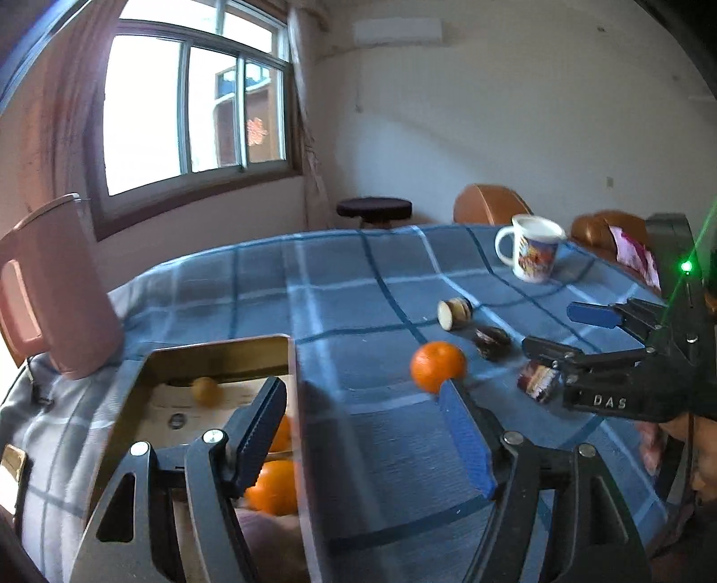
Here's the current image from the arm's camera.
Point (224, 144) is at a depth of 1.384 meters.
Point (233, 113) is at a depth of 1.346 meters.
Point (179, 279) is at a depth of 0.357 meters.
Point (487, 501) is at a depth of 0.133 meters.
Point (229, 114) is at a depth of 1.316 meters.
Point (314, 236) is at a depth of 0.432 meters.
